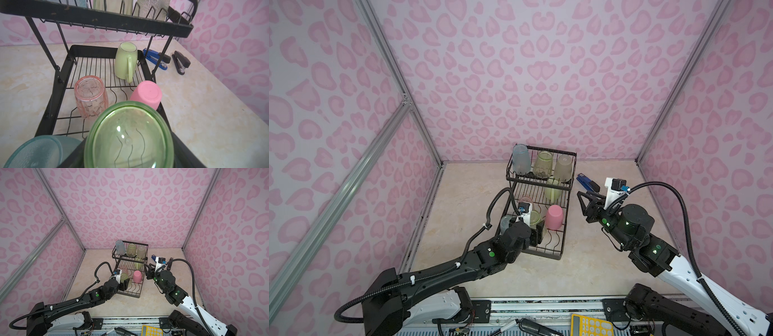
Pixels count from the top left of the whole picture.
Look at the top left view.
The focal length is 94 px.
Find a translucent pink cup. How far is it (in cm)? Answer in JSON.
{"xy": [90, 96], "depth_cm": 19.9}
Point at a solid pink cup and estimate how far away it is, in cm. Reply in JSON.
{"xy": [145, 93], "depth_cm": 20.8}
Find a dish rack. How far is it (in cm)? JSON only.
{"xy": [116, 21], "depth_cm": 12.9}
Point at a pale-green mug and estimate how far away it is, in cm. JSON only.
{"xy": [125, 62], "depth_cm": 30.1}
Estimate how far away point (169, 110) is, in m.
0.344
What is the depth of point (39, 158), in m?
0.114
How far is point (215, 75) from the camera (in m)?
0.575
